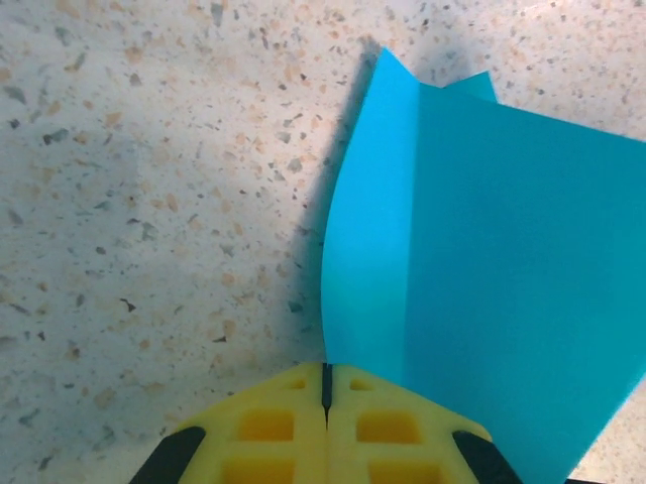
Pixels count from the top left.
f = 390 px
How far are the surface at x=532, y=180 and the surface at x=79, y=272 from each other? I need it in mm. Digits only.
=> 100
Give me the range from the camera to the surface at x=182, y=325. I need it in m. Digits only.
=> 0.084
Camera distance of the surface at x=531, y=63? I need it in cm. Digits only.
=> 14.3
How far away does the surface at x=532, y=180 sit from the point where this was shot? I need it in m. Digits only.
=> 0.093
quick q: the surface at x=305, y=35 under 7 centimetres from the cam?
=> no
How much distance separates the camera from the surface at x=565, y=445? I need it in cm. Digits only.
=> 9.3
